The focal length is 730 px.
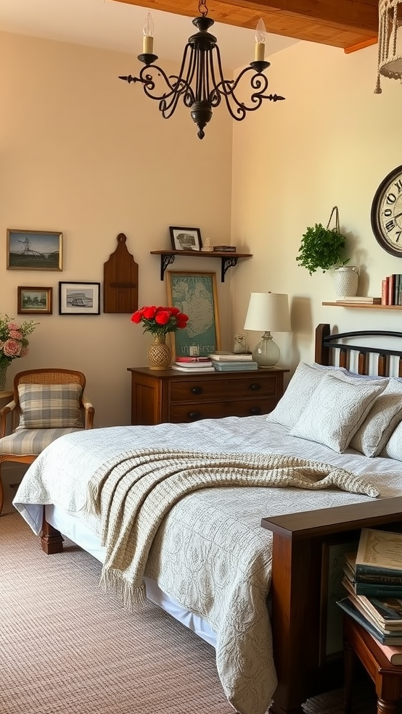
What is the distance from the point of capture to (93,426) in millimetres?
5047

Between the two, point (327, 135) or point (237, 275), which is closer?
point (327, 135)

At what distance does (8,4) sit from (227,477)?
10.3ft

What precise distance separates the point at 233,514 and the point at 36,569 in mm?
1554

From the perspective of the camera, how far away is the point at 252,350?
542 centimetres

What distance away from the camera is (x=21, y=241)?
477cm

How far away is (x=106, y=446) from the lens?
329cm

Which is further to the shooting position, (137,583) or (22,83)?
(22,83)

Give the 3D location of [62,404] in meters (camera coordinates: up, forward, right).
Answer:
(-0.30, 4.56, -0.87)

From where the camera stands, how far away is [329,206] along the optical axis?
4.54m

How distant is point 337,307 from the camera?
450 centimetres

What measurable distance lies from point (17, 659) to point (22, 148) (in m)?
3.26

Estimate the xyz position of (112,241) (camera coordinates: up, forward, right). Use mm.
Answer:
(813, 5077, -622)

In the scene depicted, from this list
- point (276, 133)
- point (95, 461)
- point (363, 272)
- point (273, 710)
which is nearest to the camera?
point (273, 710)

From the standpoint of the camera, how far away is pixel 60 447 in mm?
3504

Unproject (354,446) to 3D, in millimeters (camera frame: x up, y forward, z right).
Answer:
(-425, 3452, 731)

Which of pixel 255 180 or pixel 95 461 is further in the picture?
pixel 255 180

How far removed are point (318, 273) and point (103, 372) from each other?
1.65 meters

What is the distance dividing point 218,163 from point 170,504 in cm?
351

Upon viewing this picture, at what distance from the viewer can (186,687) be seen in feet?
8.16

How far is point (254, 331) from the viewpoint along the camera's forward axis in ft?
17.8

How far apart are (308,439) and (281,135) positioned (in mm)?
2354

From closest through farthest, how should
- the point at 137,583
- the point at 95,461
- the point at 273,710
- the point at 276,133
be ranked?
the point at 273,710
the point at 137,583
the point at 95,461
the point at 276,133
